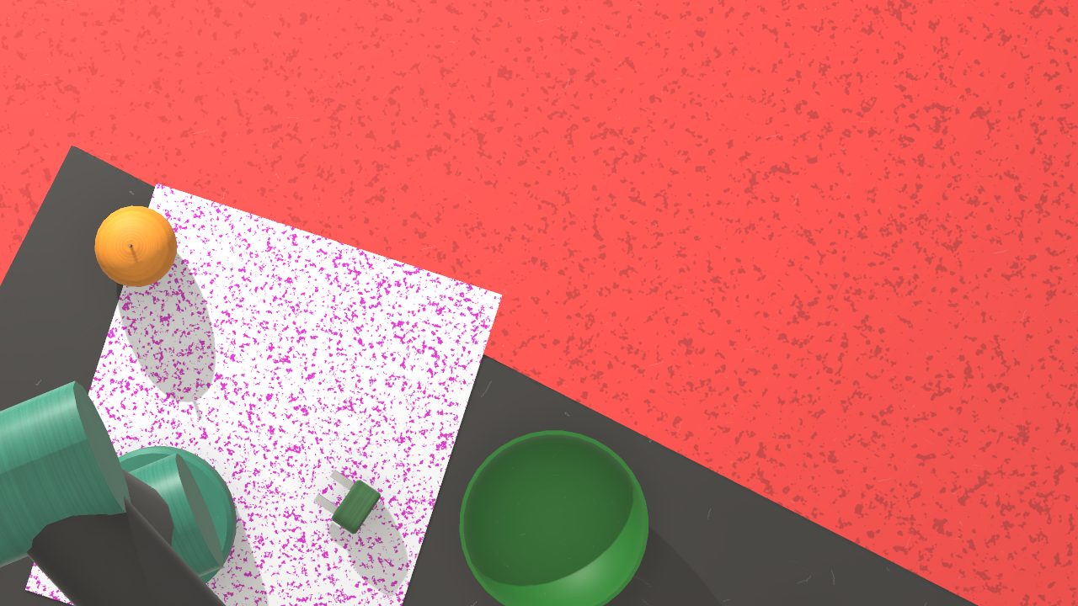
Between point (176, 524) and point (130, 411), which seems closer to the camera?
point (176, 524)

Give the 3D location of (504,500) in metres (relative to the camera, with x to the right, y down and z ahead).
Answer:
(-0.027, 0.150, 2.296)

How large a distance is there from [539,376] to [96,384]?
765mm

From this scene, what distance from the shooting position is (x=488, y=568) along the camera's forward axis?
2.276 m

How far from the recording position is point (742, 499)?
2304mm

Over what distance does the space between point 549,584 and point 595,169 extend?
78.0 cm

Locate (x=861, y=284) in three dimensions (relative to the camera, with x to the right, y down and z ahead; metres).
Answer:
(0.320, -0.018, 2.988)

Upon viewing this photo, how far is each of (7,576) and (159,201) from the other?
0.309 meters

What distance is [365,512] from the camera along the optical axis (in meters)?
2.278

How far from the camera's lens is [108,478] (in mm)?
1833

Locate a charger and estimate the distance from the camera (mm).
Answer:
(351, 503), 2278 mm

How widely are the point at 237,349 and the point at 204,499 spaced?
0.119 meters

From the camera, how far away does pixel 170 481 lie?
7.012ft

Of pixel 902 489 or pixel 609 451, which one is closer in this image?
pixel 609 451

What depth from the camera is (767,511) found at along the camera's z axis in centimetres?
230.4

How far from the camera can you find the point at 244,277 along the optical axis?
230.2 cm

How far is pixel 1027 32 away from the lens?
2988 mm

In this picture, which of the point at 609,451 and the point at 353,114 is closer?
the point at 609,451
